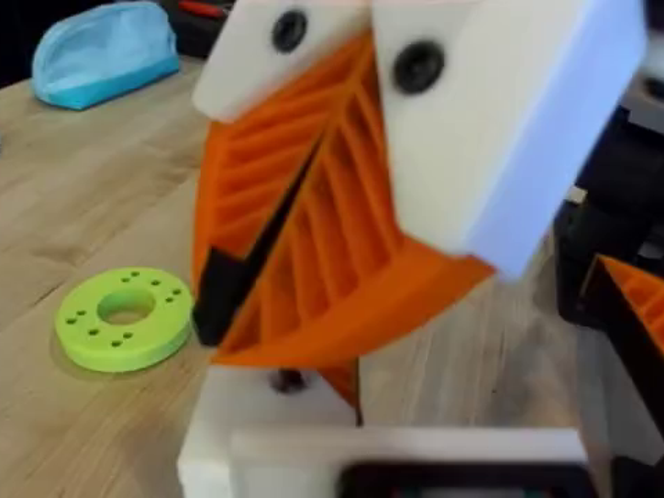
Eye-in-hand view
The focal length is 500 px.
the dark screw at 418,68 est. width	0.4 in
distance from camera to the green disc at 123,313	14.4 in
point-to-point distance the green disc at 123,313–the blue pouch at 104,53	16.9 in
farthest of the blue pouch at 104,53 and the dark screw at 418,68	the blue pouch
